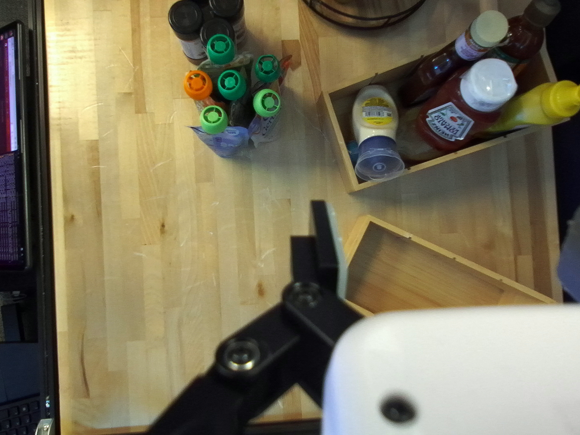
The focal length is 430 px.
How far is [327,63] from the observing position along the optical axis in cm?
64.3

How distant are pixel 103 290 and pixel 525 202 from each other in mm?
651

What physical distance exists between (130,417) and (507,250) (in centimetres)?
61.7

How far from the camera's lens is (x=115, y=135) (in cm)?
62.5

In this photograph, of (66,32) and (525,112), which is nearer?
(525,112)

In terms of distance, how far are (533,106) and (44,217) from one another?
0.667 m

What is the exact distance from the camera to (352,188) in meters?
0.585

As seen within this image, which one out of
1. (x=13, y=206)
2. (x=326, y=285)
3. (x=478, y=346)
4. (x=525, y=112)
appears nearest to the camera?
(x=478, y=346)

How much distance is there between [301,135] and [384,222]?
181 millimetres

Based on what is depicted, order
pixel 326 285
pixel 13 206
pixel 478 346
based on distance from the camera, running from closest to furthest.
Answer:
pixel 478 346
pixel 326 285
pixel 13 206

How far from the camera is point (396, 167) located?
55.1 centimetres

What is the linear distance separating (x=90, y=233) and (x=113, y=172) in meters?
0.095

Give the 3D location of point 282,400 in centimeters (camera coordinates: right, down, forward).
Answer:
(-1.2, 27.2, 63.6)

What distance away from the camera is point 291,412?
2.087 feet

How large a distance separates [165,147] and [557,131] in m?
0.773

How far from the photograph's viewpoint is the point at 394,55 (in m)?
0.649

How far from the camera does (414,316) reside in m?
0.080

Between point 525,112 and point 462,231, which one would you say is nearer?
point 525,112

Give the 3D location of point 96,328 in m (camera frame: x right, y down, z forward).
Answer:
(-0.286, 0.163, 0.621)

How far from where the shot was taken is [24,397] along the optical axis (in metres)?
0.804

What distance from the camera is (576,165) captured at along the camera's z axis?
2.711ft

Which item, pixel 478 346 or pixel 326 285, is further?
pixel 326 285

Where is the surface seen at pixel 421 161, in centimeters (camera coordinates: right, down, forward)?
(19.0, -8.1, 61.4)
